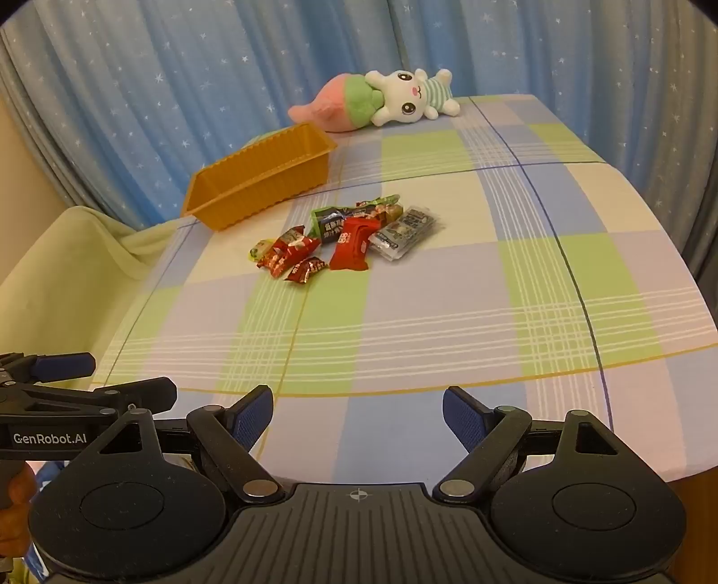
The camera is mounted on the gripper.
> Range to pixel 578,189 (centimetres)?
Around 38.4 cm
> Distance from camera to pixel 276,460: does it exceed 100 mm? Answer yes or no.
Yes
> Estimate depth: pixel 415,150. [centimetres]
Around 55.2 cm
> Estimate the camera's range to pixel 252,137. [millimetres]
Around 945 mm
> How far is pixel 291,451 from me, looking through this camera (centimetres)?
Around 26.8 cm
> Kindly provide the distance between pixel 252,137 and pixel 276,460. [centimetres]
Around 100.2 cm
